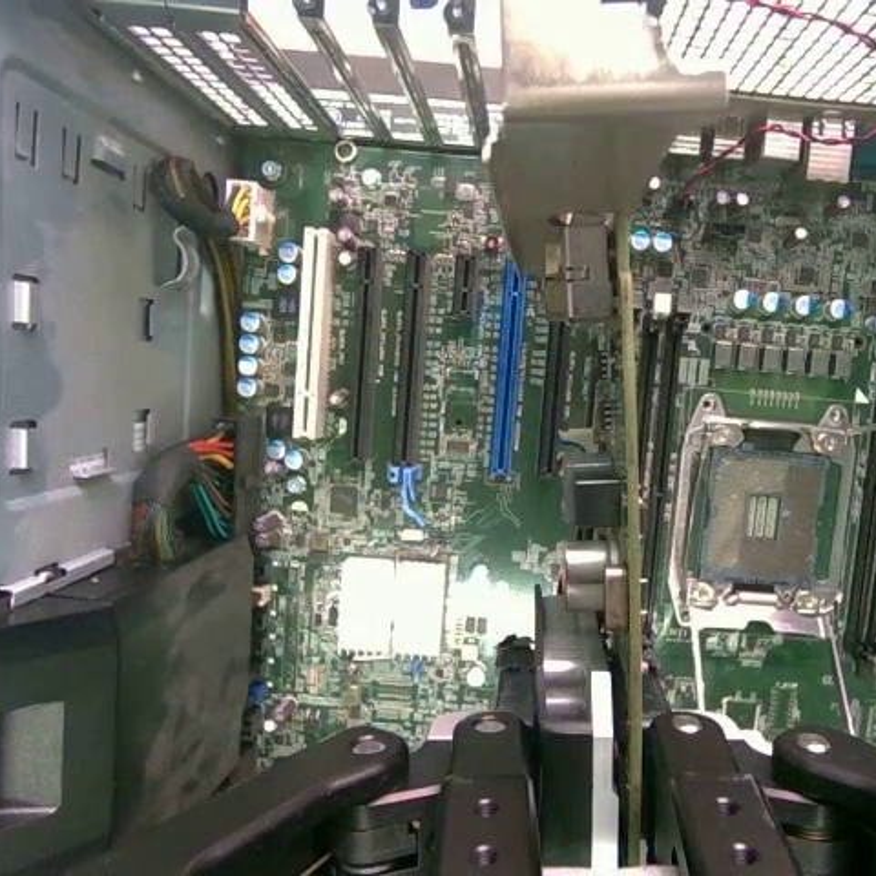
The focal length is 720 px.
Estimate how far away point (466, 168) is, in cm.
30.1
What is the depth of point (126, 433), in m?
0.240
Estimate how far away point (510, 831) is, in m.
0.079
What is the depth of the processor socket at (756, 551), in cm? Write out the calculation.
Actual size ≈ 8.8 cm
Edge pixels: (749, 623), (769, 419)
Size in pixels = sqrt((769 - 749)^2 + (623 - 419)^2) = 205 px
Distance = focal length * actual size / size in pixels = 720 * 8.8 / 205 = 30.9 cm
